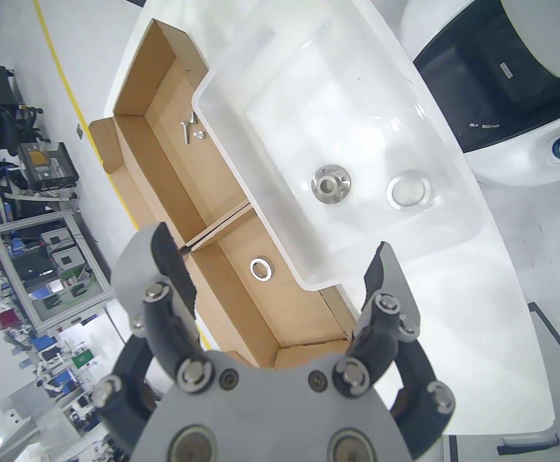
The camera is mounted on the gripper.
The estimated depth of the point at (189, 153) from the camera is 42.7cm.
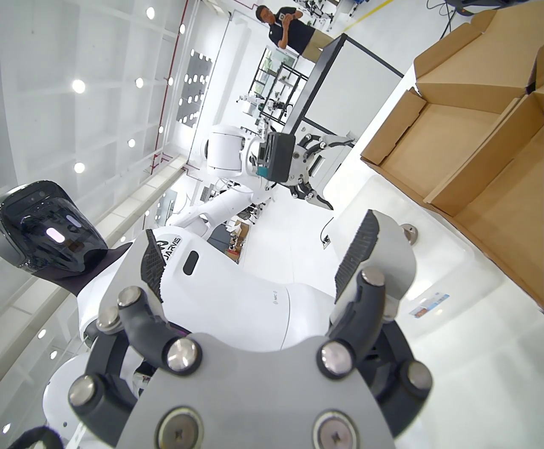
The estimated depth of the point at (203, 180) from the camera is 681.0cm.
